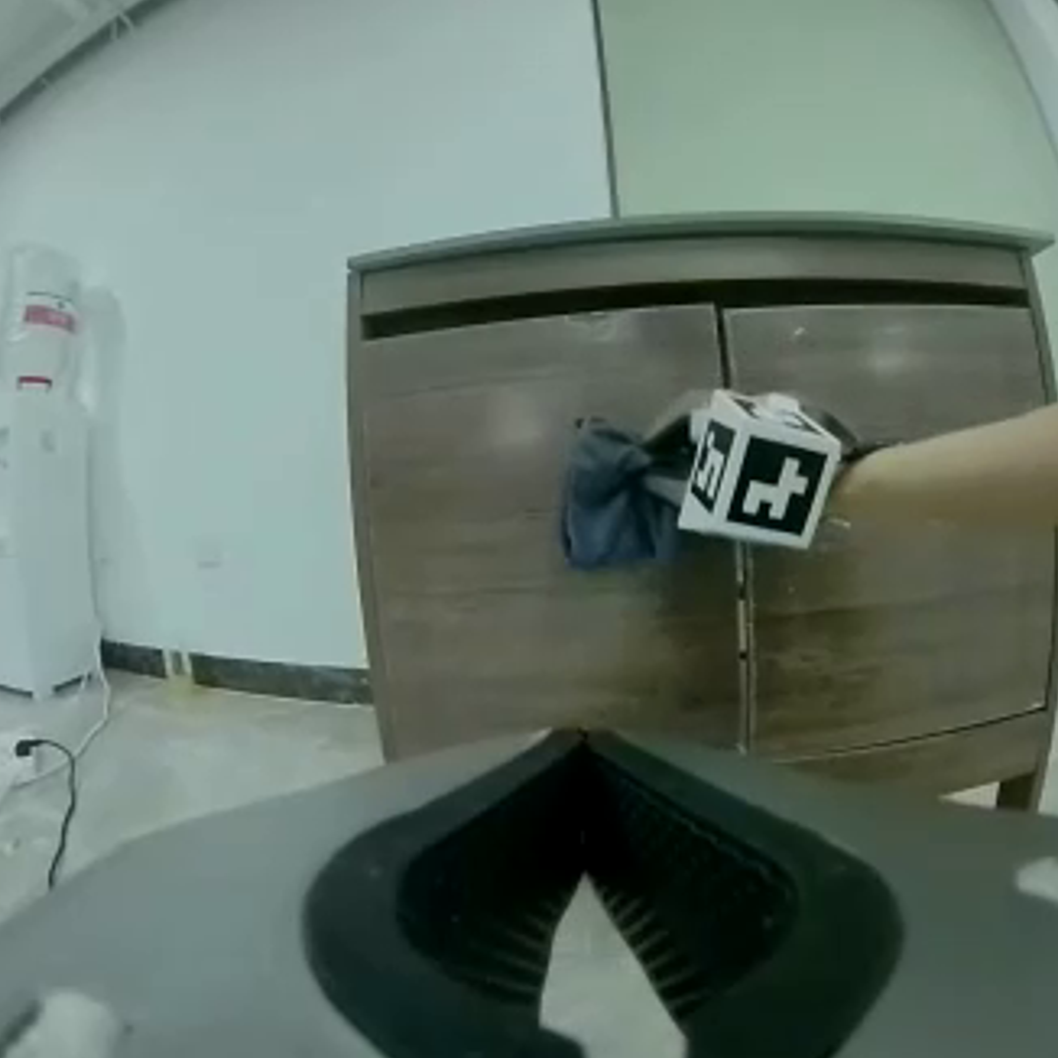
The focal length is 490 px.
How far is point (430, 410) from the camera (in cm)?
46.6
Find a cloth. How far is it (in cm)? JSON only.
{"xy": [611, 520], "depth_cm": 42.7}
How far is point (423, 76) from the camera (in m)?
1.028
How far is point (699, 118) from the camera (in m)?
1.159
